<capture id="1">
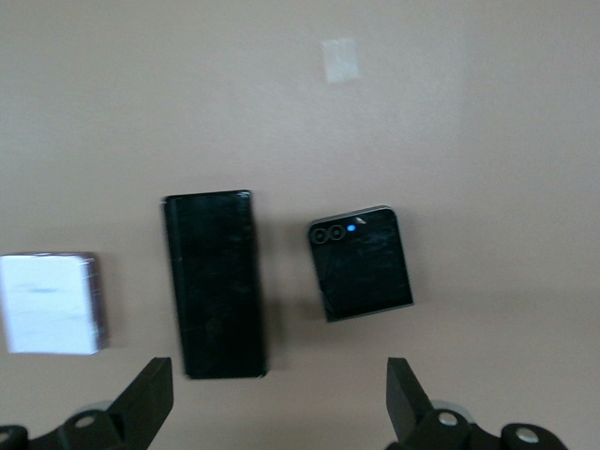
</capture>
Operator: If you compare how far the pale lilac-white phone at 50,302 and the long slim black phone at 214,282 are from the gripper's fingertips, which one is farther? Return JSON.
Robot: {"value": "pale lilac-white phone"}
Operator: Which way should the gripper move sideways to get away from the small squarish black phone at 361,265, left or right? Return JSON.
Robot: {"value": "left"}
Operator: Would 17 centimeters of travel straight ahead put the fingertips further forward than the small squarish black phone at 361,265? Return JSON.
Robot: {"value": true}
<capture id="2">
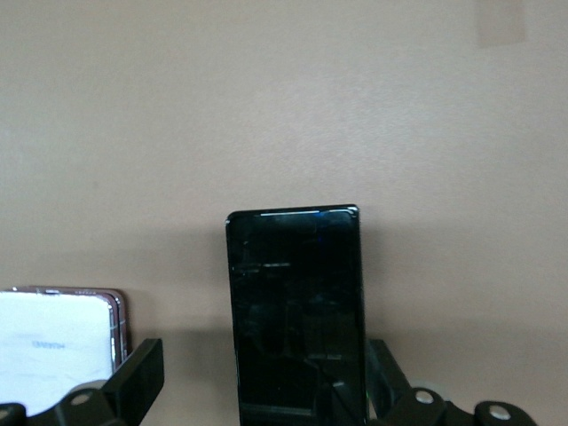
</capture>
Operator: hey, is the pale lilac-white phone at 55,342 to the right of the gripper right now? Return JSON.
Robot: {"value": false}
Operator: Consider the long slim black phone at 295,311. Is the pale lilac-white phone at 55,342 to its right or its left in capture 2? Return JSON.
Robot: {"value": "left"}
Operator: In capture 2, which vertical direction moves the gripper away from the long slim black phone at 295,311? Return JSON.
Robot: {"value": "down"}
